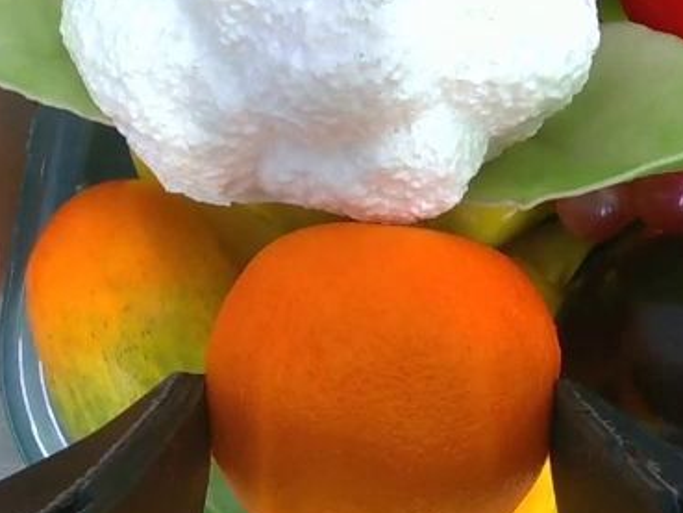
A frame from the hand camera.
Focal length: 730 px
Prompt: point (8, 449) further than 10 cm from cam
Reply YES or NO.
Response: YES

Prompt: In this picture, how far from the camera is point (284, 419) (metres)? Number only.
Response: 0.123

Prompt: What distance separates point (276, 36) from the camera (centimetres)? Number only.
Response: 12.5

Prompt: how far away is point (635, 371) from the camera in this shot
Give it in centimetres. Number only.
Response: 15.0

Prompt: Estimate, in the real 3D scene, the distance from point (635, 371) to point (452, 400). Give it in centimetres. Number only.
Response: 5.3

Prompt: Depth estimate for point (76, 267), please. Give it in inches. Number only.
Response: 7.1

